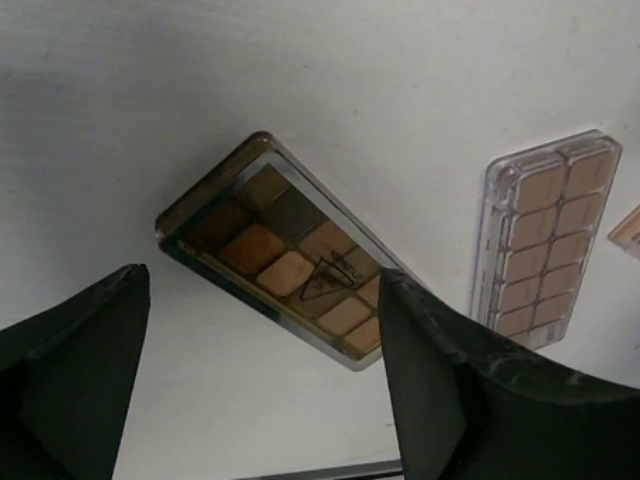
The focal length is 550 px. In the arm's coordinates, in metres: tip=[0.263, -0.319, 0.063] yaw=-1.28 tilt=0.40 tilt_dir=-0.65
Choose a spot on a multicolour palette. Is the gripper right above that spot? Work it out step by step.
Multicolour palette: at (258, 228)
Where the gripper would land: (224, 193)
Offset right in the image: about 0.011 m
Offset up in the image: about -0.018 m
Image right, in the arm's axes = (cos(yaw), sin(yaw)) = (cos(-1.28), sin(-1.28)) = (0.287, -0.958)
Image up, in the arm's axes = (-sin(yaw), cos(yaw)) = (0.958, 0.287)
Move = offset right * image right + offset up * image up = 0.011 * (0.287, -0.958) + (-0.018) * (0.958, 0.287) = (-0.014, -0.016) m
Target = tip + move = (0.263, -0.319) + (-0.014, -0.016) = (0.249, -0.335) m
Distance to move = sqrt((-0.014)^2 + (-0.016)^2) = 0.021 m
Lined up (within 0.02 m)? 0.021 >= 0.02, so no
